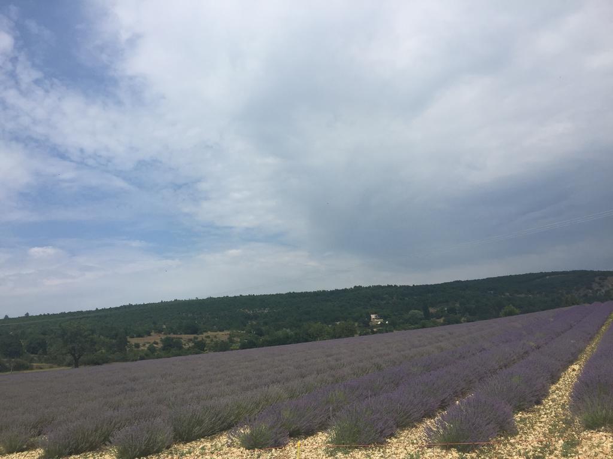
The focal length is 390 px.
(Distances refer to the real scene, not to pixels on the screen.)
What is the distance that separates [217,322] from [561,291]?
61.2m

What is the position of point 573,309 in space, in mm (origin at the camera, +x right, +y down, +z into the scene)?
(25484, 7694, 37312)

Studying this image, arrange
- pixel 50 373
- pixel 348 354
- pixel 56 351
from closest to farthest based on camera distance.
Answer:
pixel 348 354 < pixel 50 373 < pixel 56 351

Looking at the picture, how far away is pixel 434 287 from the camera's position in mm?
77500

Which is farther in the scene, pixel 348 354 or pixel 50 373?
pixel 50 373

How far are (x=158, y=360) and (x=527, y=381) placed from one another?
2486 centimetres

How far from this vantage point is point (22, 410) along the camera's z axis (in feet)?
29.9

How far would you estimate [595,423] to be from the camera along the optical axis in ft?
17.3

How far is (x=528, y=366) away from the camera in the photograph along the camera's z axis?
9.31 metres

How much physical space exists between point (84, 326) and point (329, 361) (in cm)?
2701

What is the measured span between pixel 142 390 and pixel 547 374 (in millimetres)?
10525

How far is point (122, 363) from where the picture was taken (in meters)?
27.8

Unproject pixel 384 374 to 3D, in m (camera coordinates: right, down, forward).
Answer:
(1.99, 3.69, 9.93)

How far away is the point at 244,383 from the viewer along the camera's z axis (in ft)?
35.4

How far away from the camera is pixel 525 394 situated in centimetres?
705

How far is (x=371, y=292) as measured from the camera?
73812mm

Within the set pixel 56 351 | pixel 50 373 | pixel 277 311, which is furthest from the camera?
pixel 277 311

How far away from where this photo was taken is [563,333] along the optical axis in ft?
60.3

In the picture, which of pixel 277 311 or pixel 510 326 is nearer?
pixel 510 326

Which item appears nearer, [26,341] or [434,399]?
[434,399]

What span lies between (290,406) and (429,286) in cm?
7589

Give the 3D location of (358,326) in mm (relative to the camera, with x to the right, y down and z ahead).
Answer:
(6017, 11304, 45375)

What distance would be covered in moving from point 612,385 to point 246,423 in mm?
5940
